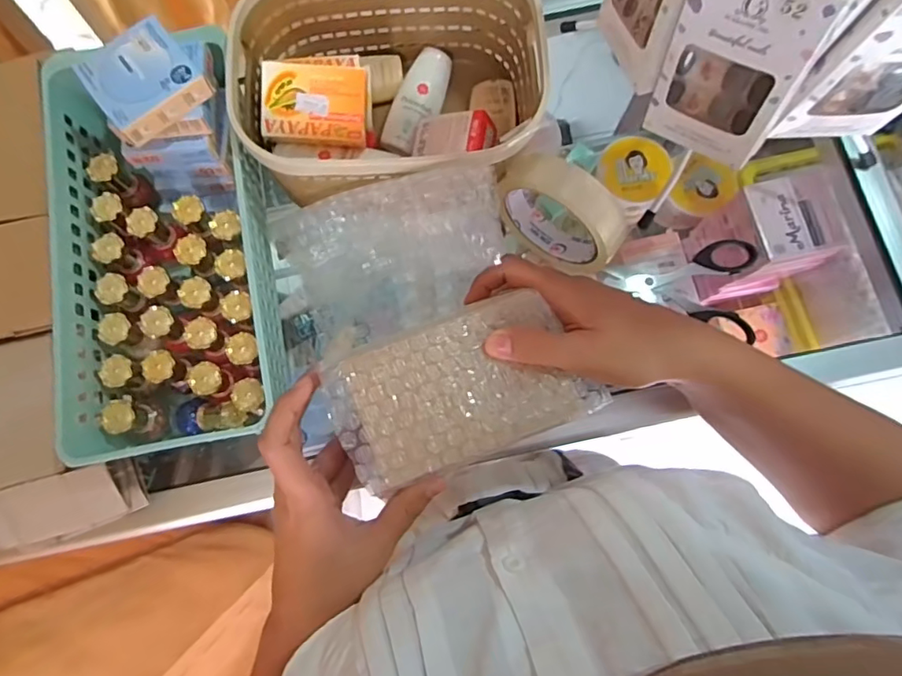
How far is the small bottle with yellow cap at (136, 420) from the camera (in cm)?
38.4
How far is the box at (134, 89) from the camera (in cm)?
35.9
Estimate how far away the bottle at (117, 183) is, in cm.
42.2
